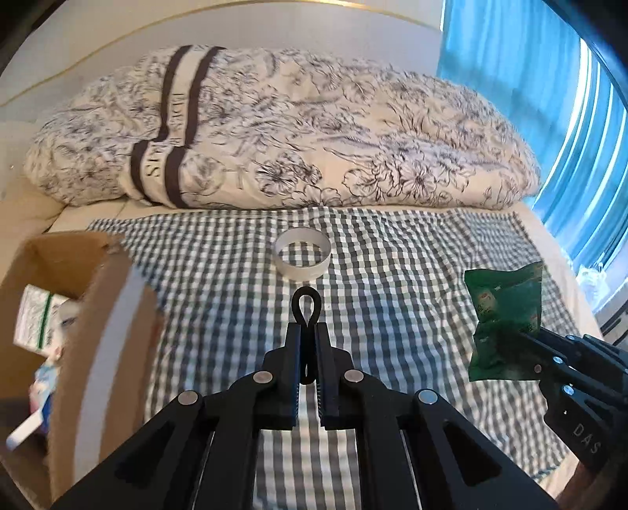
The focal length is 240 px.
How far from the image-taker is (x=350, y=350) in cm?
26.6

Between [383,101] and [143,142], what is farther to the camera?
[383,101]

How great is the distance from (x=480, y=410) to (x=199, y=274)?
42.8 centimetres

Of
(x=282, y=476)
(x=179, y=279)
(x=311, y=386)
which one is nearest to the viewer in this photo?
(x=282, y=476)

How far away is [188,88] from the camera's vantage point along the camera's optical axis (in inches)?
18.15

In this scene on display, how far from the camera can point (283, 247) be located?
0.37m

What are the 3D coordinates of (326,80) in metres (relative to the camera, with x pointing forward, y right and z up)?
(0.513, 0.059, 0.517)

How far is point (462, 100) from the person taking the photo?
0.52m

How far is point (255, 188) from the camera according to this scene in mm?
392

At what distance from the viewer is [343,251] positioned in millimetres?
367

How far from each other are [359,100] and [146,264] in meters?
0.61

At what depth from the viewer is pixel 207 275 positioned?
331 mm

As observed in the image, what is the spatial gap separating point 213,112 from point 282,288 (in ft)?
1.68

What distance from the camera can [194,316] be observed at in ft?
0.94

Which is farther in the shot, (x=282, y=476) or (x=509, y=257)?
(x=509, y=257)

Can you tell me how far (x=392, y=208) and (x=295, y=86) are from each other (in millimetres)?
431

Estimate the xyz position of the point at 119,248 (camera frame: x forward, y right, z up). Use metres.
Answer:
(0.175, -0.171, 0.019)

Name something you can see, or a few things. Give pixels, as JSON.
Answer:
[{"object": "open cardboard box", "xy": [79, 314]}]
